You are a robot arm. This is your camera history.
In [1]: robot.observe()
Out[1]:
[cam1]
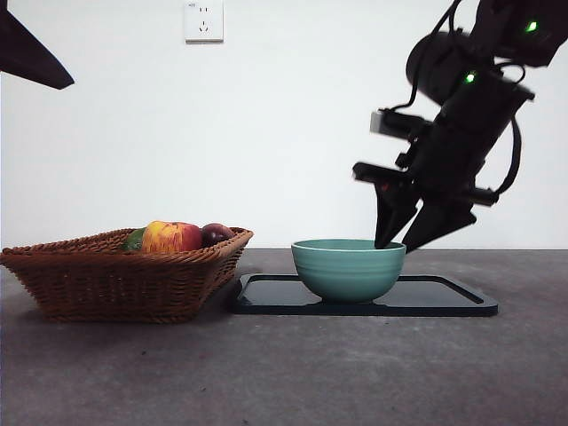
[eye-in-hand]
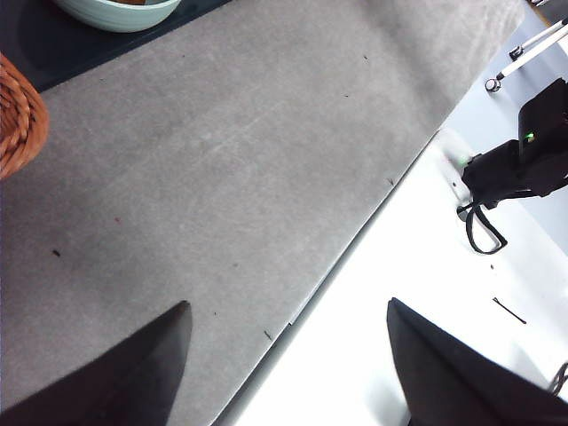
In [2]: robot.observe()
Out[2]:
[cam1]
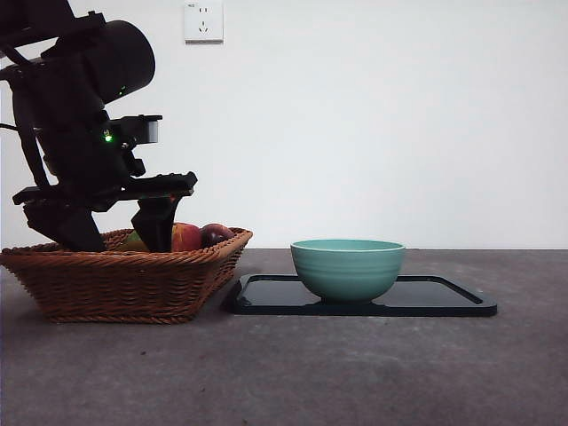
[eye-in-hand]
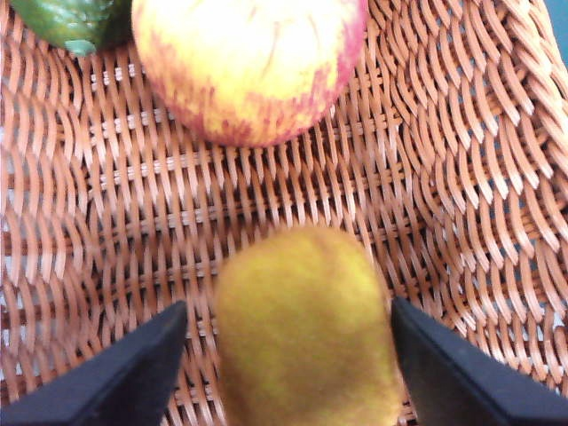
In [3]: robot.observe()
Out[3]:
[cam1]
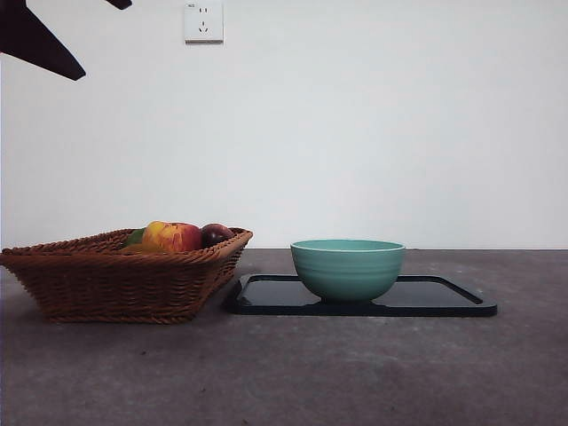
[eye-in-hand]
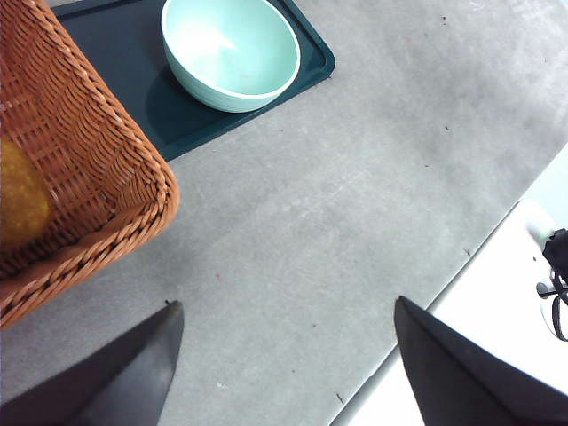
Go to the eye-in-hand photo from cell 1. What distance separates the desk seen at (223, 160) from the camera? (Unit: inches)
About 13.5 in from the camera.
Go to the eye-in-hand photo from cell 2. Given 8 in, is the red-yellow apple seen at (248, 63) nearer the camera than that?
yes
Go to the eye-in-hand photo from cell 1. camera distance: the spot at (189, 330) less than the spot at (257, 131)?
yes
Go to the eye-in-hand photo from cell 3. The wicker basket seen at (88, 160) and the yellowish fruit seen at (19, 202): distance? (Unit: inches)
The distance is about 2.6 in.
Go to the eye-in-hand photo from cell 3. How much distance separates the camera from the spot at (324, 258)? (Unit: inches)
Roughly 14.6 in from the viewpoint.
